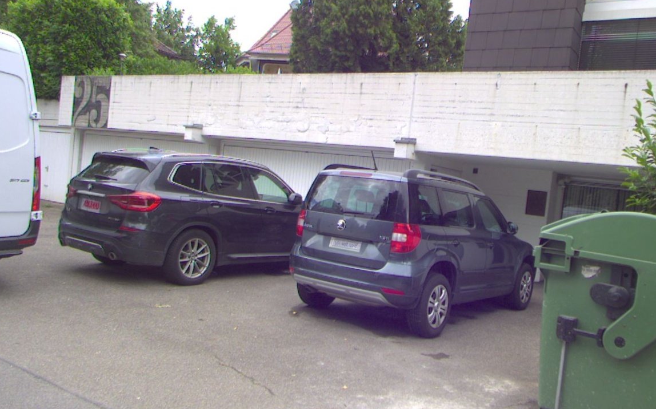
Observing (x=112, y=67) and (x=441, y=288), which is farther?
(x=112, y=67)

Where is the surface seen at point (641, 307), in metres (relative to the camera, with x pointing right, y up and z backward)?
(1.60, -0.51, -2.74)

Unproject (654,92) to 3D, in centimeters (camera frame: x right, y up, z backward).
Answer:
(270, 89, -446)

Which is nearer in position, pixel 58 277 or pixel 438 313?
pixel 438 313

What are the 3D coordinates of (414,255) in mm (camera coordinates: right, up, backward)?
(848, -479, -5438)

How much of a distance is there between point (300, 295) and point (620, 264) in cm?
436

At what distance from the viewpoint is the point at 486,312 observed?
7394 millimetres

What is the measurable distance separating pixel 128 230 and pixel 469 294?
4.04m

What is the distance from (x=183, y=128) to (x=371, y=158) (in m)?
4.82

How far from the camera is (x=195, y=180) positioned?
7.48m

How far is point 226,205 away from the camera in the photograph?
7662 millimetres

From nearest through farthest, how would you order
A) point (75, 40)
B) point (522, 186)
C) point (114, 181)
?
point (114, 181), point (522, 186), point (75, 40)

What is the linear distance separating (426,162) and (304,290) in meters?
4.43

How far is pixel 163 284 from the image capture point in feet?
24.1

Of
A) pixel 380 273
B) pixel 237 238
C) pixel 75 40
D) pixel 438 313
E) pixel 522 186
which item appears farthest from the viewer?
pixel 75 40

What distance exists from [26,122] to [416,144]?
19.1 feet

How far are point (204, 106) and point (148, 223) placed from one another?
6.48 meters

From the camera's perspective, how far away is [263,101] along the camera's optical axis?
11.9m

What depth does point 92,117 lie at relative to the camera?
15.3 m

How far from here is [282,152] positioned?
12.3 m

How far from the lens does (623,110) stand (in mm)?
7763

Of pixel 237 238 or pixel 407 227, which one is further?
pixel 237 238

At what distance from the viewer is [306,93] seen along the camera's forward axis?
441 inches
